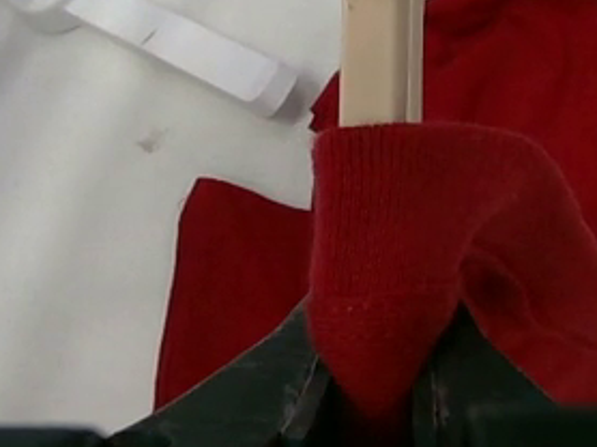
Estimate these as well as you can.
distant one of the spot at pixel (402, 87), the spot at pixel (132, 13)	The spot at pixel (132, 13)
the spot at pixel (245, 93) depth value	477 mm
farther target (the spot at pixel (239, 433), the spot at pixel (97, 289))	The spot at pixel (97, 289)
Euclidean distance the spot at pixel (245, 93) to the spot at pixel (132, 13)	95 mm
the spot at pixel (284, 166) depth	480 mm
